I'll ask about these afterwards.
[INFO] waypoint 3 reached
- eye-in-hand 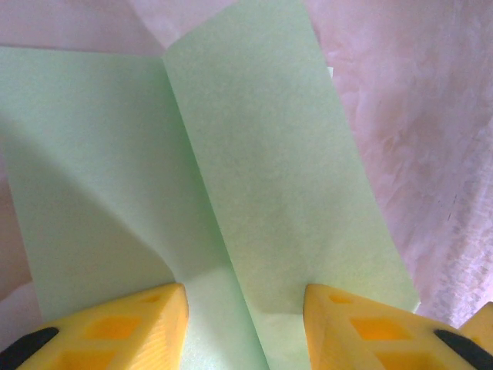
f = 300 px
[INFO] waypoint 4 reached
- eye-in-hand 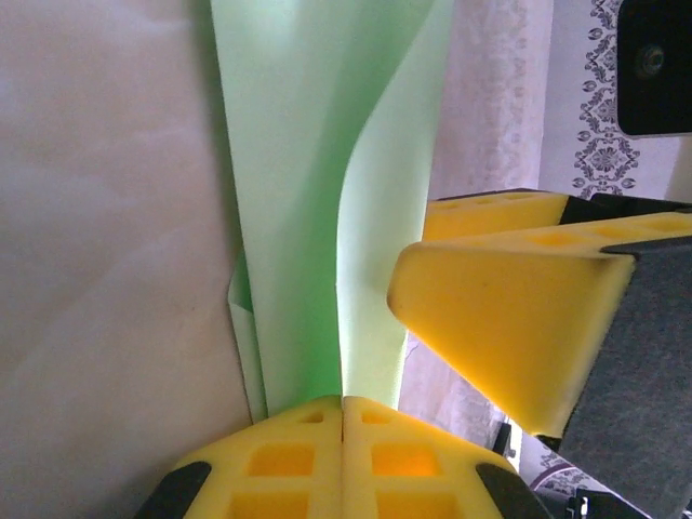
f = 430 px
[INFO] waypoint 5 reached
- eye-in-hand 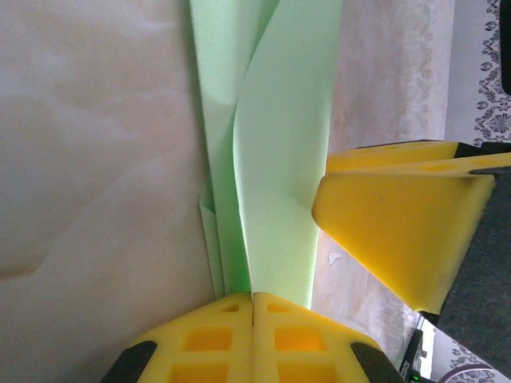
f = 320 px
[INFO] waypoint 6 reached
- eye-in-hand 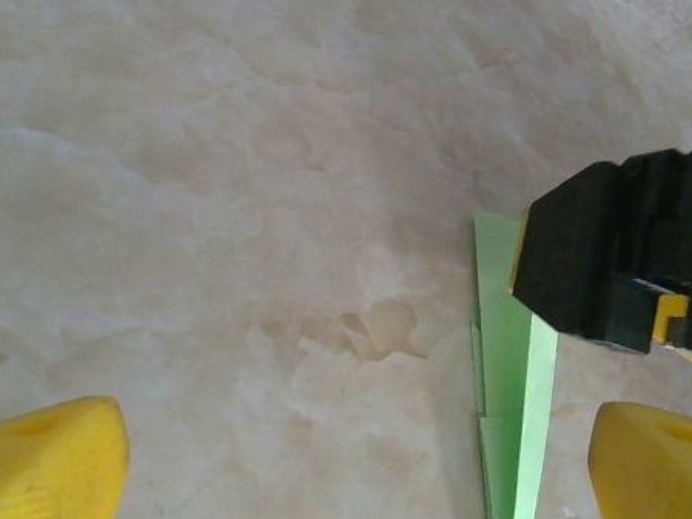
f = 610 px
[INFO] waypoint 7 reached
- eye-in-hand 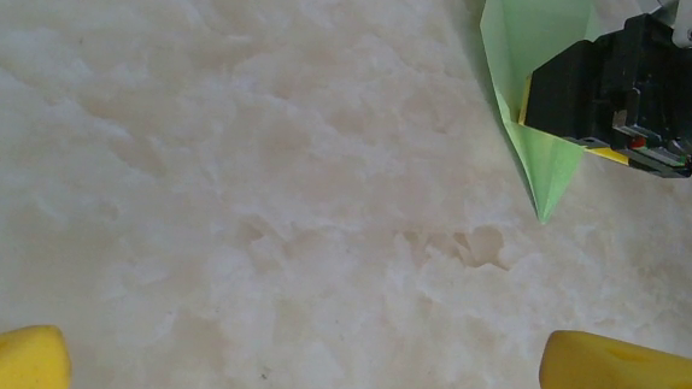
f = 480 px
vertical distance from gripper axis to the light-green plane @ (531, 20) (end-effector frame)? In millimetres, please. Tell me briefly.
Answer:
A correction of 26 millimeters up.
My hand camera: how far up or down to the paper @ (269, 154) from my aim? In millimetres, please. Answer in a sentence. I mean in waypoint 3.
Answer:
Move 45 millimeters up.
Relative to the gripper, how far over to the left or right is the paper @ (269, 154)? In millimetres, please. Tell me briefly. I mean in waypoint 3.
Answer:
Something like 6 millimeters to the right.
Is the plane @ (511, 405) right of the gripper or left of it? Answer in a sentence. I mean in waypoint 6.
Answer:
The answer is right.
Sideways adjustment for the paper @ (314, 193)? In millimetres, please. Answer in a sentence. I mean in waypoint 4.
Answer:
I'd say 6 millimeters to the left.
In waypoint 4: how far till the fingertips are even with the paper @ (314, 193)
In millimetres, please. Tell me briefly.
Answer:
13 millimeters along the approach axis.
